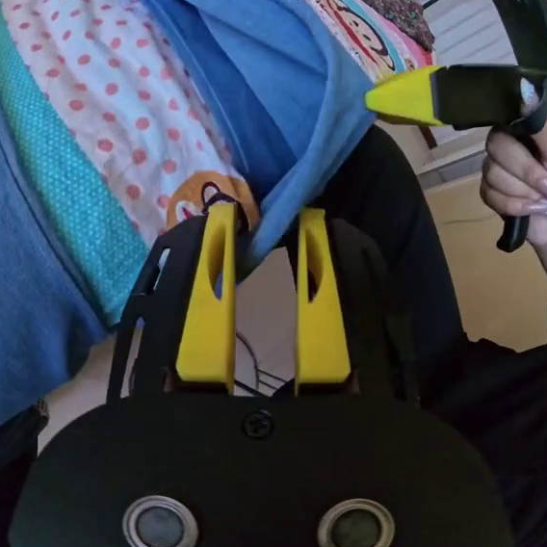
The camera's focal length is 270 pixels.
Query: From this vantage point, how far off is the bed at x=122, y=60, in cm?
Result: I'd estimate 11 cm.
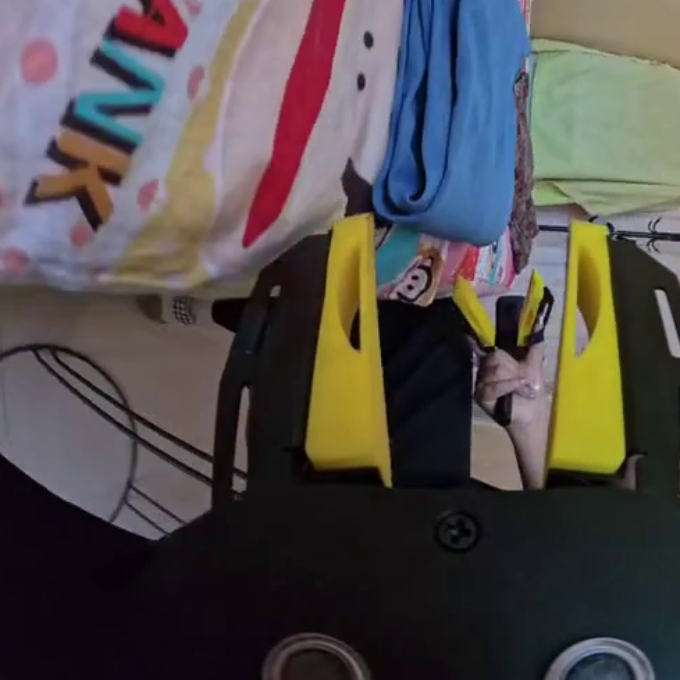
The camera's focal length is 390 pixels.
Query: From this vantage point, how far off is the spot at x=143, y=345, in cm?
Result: I'd estimate 75 cm.
